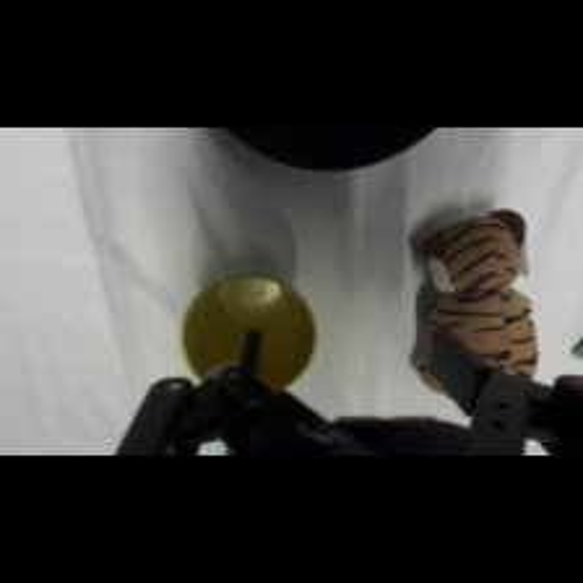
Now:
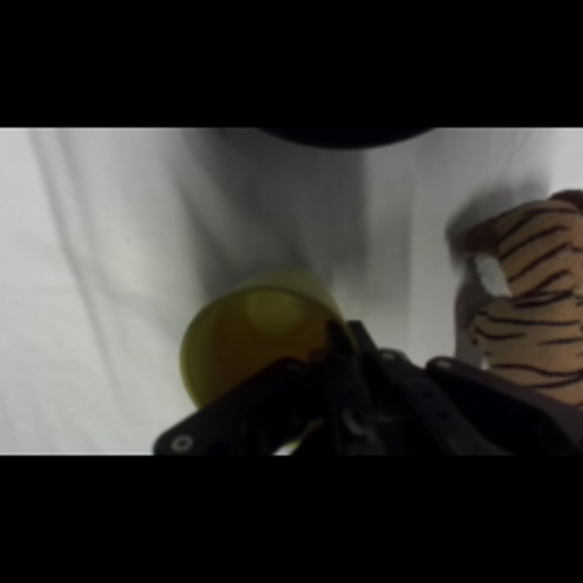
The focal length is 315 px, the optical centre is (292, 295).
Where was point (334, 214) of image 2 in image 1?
[316, 219]
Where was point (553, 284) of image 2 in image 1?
[483, 284]
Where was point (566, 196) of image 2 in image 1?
[499, 214]
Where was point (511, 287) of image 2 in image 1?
[454, 285]
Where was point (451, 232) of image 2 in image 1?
[413, 240]
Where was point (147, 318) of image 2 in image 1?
[155, 299]
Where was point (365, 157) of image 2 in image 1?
[343, 174]
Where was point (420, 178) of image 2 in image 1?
[388, 193]
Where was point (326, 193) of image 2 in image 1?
[310, 202]
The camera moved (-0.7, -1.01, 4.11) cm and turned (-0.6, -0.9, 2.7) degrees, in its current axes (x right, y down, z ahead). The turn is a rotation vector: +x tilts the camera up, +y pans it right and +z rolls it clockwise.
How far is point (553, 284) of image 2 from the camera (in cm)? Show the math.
Same point in image 1: (483, 284)
Lens distortion: small
Without the rotation = (483, 284) rotated by (0.6, 0.9, -2.7) degrees = (489, 271)
Shift in x = 489 - 553 = -64 px
Pixels from centre = 489 - 292 = 197 px
Depth = (focal length * move right - pixels from centre * move ahead) / shift = (315 * (-0.7) - 197 * 4.11) / (-64) = (-220.5 - 809.67) / (-64) = -1030.17 / (-64) = 16.1 cm
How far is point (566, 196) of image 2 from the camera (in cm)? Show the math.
Same point in image 1: (499, 214)
Lens distortion: small
Without the rotation = (499, 214) rotated by (0.6, 0.9, -2.7) degrees = (503, 200)
Shift in x = 503 - 566 = -63 px
Pixels from centre = 503 - 292 = 211 px
Depth = (focal length * move right - pixels from centre * move ahead) / shift = (315 * (-0.7) - 211 * 4.11) / (-63) = (-220.5 - 867.21) / (-63) = -1087.71 / (-63) = 17.3 cm
